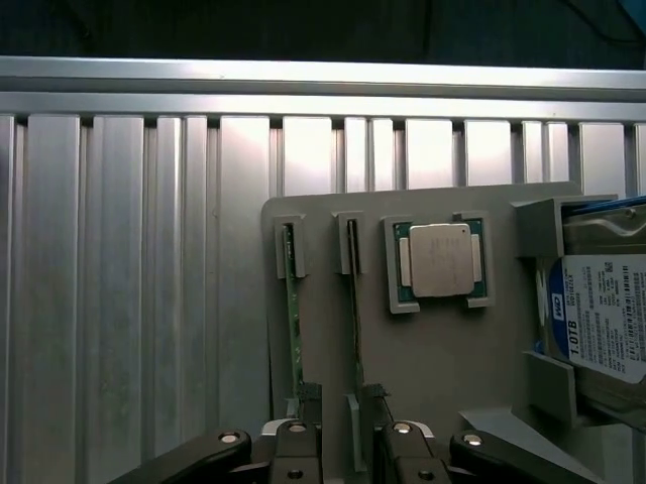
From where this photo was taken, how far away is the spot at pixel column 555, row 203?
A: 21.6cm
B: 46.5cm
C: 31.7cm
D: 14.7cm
A: 21.6cm

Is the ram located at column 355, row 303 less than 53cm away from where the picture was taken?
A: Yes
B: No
A: Yes

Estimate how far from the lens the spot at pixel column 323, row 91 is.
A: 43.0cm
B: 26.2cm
B: 26.2cm

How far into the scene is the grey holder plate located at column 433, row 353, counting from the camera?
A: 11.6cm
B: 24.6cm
B: 24.6cm

